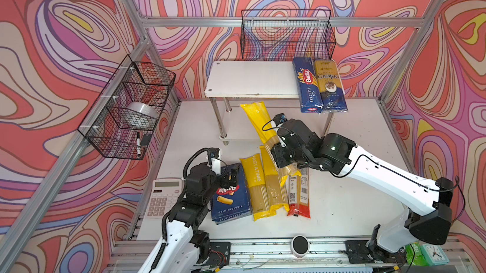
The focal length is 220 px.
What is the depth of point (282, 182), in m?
0.66
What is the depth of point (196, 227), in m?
0.58
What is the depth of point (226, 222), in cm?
81.7
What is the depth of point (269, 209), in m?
0.82
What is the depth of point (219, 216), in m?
0.77
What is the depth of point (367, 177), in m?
0.46
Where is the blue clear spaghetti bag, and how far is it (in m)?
(334, 100), 0.707 m
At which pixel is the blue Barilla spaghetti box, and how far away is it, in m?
(310, 102), 0.689 m
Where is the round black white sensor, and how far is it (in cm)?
(300, 245), 72.2 cm
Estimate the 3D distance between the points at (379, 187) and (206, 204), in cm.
45.0
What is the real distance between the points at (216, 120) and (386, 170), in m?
0.65
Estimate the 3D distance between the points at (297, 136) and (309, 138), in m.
0.04
